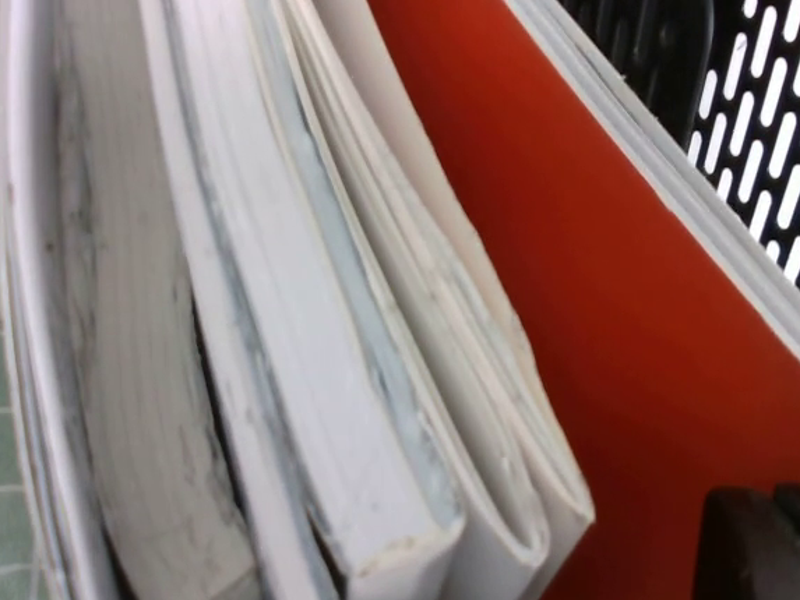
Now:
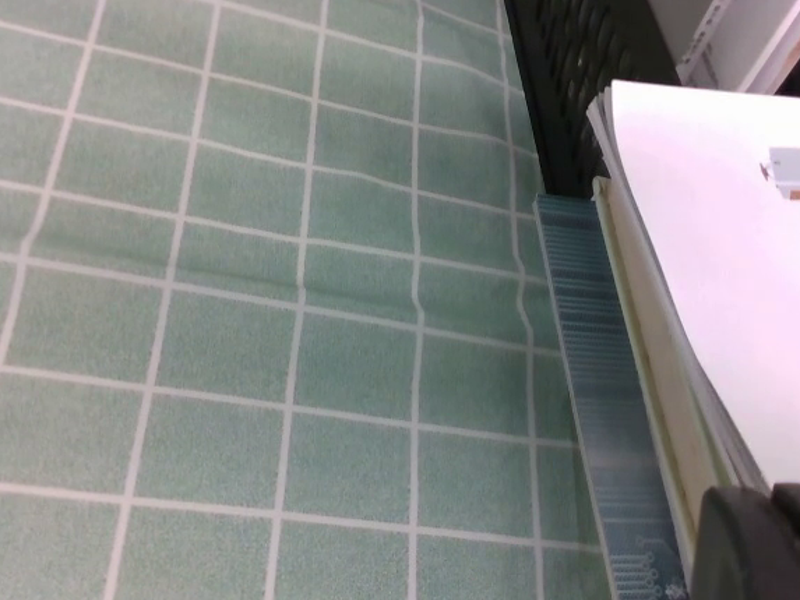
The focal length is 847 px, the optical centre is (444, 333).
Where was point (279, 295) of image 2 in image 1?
out of view
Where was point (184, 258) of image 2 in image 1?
out of view
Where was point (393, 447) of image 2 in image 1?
out of view
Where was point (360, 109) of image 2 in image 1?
out of view
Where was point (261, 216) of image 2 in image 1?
out of view
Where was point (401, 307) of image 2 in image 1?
out of view
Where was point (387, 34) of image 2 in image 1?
out of view
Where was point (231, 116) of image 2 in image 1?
out of view
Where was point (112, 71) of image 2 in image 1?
out of view
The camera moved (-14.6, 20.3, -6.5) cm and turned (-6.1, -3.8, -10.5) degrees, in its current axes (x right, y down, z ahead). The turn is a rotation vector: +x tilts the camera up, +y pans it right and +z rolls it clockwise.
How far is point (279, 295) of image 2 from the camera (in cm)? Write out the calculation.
Same point in image 1: out of view, so can't triangulate
Estimated depth ~ 33.3 cm
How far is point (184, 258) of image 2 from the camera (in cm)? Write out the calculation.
Same point in image 1: out of view, so can't triangulate
Estimated depth ~ 32.9 cm
